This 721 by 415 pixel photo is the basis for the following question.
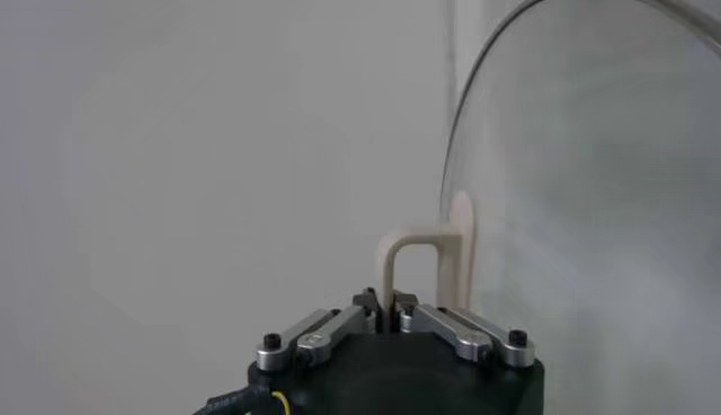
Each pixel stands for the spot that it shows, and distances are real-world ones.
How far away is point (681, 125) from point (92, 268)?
60.0cm

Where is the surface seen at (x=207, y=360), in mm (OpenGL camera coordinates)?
(-220, -210, -518)

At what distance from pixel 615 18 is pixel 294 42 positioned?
34.7cm

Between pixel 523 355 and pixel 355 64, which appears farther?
pixel 355 64

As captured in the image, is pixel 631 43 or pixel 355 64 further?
pixel 355 64

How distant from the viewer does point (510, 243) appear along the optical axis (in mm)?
361

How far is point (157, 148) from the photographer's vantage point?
1.501 feet

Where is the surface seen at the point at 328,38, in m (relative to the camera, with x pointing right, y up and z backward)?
(-0.044, 0.211, -0.453)

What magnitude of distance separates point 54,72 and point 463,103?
488mm

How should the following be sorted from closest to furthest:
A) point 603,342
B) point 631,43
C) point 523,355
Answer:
point 523,355 → point 631,43 → point 603,342

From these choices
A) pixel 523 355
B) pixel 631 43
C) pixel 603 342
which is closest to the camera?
pixel 523 355

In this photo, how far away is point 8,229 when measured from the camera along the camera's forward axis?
18.03 inches

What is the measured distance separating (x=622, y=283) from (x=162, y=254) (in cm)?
49.6

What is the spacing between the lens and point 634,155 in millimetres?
200

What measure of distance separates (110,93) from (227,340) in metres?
0.35

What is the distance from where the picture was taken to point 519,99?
0.32 m

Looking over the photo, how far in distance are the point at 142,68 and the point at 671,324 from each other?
1.777 ft

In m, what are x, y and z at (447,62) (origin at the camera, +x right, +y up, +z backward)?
(0.107, 0.190, -0.473)

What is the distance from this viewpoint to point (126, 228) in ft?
1.55

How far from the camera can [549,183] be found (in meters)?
0.28

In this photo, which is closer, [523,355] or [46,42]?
[523,355]

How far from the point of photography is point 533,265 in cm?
32.2

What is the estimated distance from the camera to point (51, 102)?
43.6 cm
